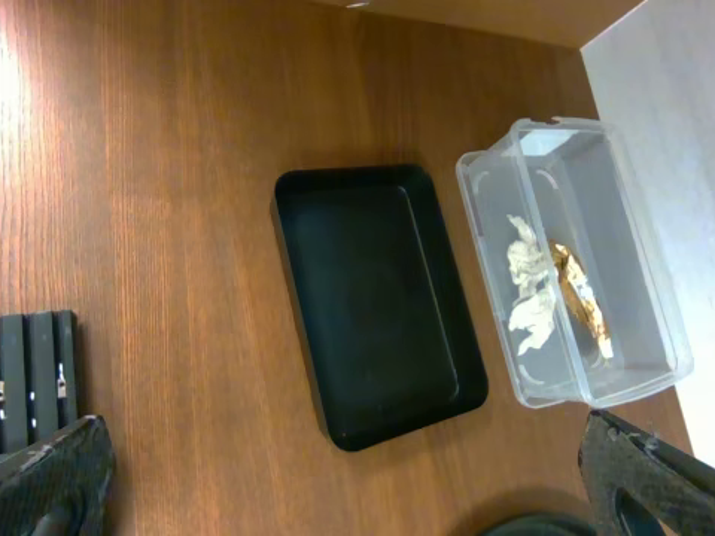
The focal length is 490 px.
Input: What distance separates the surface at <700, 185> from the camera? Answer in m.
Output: 0.655 metres
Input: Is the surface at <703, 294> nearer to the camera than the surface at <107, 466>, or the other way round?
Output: the surface at <107, 466>
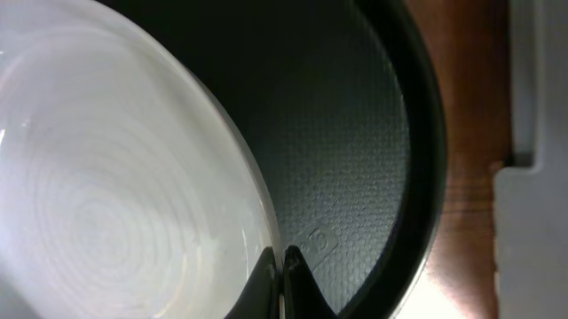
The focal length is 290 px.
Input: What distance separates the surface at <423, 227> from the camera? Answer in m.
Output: 0.217 metres
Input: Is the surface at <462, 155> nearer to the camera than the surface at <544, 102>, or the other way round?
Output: the surface at <544, 102>
